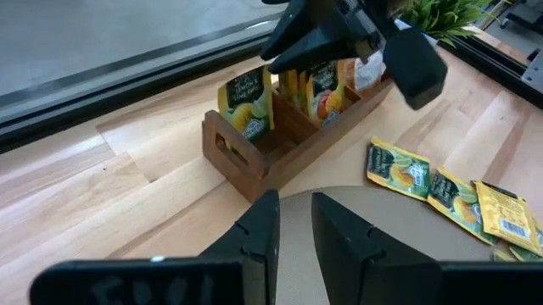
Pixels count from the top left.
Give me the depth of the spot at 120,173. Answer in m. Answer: Maybe 0.246m.
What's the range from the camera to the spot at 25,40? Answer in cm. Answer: Roughly 148.3cm.
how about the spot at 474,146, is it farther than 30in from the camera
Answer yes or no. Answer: no
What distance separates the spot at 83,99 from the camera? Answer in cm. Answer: It's about 26.4cm away.
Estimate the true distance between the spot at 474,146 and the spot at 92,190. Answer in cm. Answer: It's about 44.6cm.
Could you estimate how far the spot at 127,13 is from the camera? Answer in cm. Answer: Around 181.2cm.
